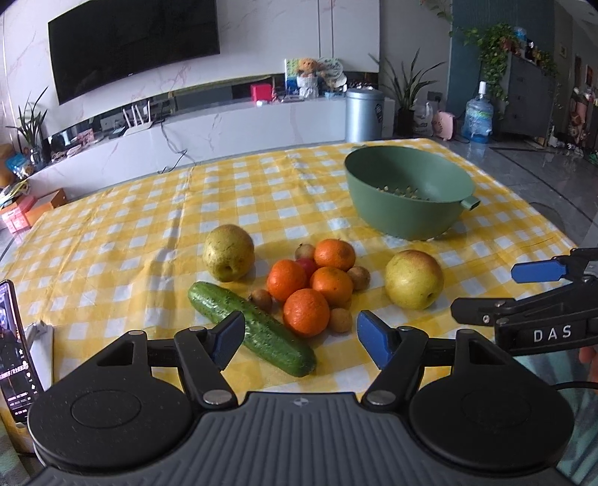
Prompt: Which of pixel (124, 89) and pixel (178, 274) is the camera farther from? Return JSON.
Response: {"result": "pixel (124, 89)"}

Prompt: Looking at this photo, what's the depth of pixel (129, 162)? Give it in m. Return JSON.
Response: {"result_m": 1.54}

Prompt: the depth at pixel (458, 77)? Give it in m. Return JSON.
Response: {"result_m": 1.96}

